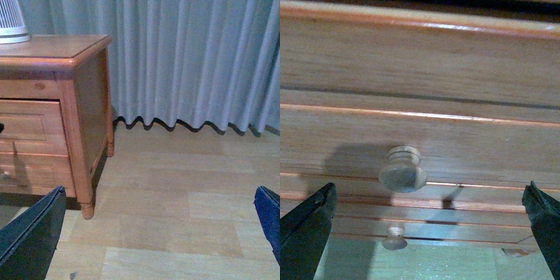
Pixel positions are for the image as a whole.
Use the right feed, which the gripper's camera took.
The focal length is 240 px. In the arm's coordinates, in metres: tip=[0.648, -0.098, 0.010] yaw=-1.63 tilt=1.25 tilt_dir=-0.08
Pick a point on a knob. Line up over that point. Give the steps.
Knob: pixel (402, 172)
Spot straight below the gripper: (429, 193)
Error right in the image ≈ -0.012 m
Error up in the image ≈ 0.003 m
Image right, in the arm's axes = (cos(yaw), sin(yaw)) = (cos(-1.63), sin(-1.63)) = (-0.059, -0.998)
Image up, in the arm's axes = (-sin(yaw), cos(yaw)) = (0.998, -0.059)
Move = error right × image right + error up × image up = -0.012 × (-0.059, -0.998) + 0.003 × (0.998, -0.059) = (0.004, 0.012) m
Goal = tip + move = (0.648, -0.098) + (0.004, 0.012) = (0.652, -0.086) m
Distance to move = √(0.004² + 0.012²) = 0.013 m
Lined up already (within 0.02 m)? 0.013 < 0.02, so yes
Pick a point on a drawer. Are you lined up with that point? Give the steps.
Drawer: pixel (502, 135)
Spot straight below the gripper: (429, 193)
Error right in the image ≈ 0.025 m
Error up in the image ≈ 0.012 m
Image right, in the arm's axes = (cos(yaw), sin(yaw)) = (cos(-1.63), sin(-1.63)) = (-0.059, -0.998)
Image up, in the arm's axes = (-sin(yaw), cos(yaw)) = (0.998, -0.059)
Move = error right × image right + error up × image up = 0.025 × (-0.059, -0.998) + 0.012 × (0.998, -0.059) = (0.011, -0.026) m
Goal = tip + move = (0.648, -0.098) + (0.011, -0.026) = (0.659, -0.124) m
Distance to move = √(0.011² + (-0.026)²) = 0.028 m
Lined up (within 0.02 m)? 0.028 ≥ 0.02, so no
